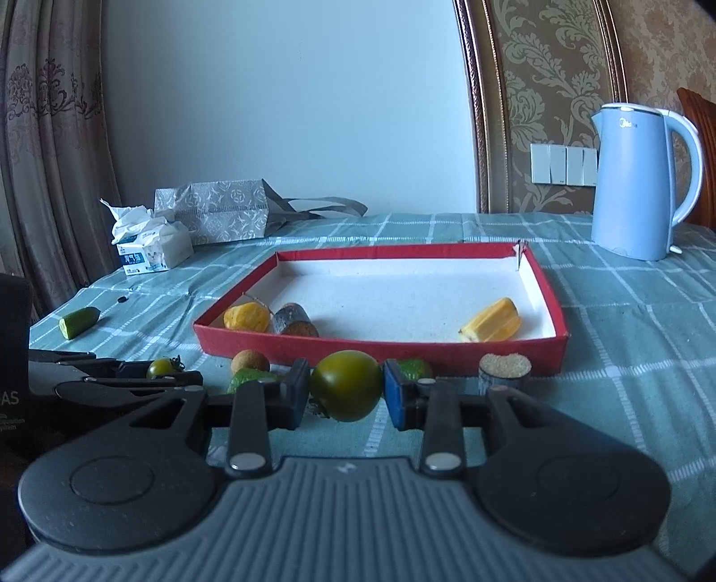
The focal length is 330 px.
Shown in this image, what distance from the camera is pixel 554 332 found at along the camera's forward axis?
0.223 metres

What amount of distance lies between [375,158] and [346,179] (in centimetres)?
9.6

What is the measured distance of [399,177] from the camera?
2.585 ft

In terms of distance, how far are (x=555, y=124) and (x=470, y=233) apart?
1.240ft

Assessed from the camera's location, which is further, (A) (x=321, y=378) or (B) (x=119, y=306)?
(B) (x=119, y=306)

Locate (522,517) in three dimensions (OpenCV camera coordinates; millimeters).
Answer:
(28, 37, 38)

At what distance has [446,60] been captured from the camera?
62.4 centimetres

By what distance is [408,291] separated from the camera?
0.359 meters

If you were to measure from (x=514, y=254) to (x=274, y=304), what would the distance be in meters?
0.287

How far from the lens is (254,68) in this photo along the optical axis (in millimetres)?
771

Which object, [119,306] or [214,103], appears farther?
[214,103]

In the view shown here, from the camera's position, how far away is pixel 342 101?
2.460 ft

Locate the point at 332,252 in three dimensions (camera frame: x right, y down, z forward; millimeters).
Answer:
(-15, -41, 425)

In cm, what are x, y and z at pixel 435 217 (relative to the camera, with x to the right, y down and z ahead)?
(18.2, -13.5, 64.2)

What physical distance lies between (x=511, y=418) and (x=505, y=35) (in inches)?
31.43

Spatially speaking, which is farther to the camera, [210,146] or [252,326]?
[210,146]

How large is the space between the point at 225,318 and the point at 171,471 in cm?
27.3

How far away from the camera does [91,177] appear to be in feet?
2.972

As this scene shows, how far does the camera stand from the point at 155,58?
2.665ft

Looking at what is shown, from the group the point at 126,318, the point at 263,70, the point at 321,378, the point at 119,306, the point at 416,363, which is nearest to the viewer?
the point at 321,378

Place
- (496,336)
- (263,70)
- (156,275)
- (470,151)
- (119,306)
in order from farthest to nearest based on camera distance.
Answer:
(263,70)
(470,151)
(156,275)
(119,306)
(496,336)

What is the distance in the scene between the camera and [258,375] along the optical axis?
0.211m

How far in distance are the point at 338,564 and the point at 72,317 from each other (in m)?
0.509
